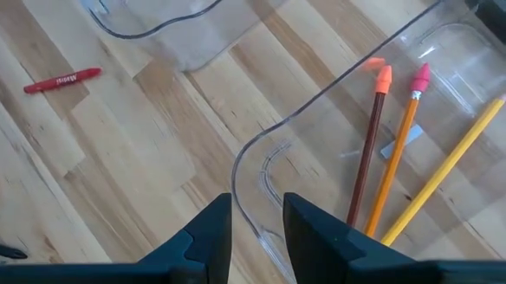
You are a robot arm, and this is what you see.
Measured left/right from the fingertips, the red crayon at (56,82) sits 20.1 cm left.
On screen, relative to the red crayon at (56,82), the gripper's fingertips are lower.
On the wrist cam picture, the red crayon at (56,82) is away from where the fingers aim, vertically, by 2.5 cm up.
